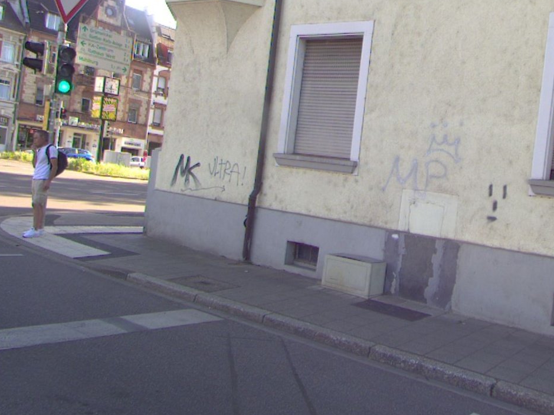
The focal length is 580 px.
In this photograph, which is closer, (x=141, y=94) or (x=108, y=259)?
(x=108, y=259)

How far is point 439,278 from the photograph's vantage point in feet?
23.2

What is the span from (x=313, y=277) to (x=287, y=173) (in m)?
1.59

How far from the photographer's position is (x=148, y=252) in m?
9.74

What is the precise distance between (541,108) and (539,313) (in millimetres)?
2275

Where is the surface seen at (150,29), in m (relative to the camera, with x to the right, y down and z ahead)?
(-14.50, -20.27, 72.23)

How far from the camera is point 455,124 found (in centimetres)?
709

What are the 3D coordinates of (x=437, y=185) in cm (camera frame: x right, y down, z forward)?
(205, -27, 722)

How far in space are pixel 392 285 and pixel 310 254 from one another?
1.65 meters

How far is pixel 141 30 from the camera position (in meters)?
71.0

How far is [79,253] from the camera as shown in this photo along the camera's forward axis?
9.49m

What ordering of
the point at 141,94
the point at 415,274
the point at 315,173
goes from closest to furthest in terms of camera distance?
the point at 415,274 < the point at 315,173 < the point at 141,94

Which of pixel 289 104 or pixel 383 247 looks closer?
pixel 383 247

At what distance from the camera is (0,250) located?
29.9 feet

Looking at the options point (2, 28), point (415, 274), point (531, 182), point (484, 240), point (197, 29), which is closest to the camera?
point (531, 182)

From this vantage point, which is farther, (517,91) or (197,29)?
(197,29)

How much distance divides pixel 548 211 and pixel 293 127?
13.6ft

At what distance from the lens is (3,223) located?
11961 millimetres

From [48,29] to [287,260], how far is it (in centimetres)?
5949

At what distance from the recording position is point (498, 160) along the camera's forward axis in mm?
6687

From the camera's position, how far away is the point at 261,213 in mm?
9181

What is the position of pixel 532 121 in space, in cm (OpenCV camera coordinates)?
(298, -97, 640)

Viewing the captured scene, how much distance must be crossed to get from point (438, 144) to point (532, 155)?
1.24 meters
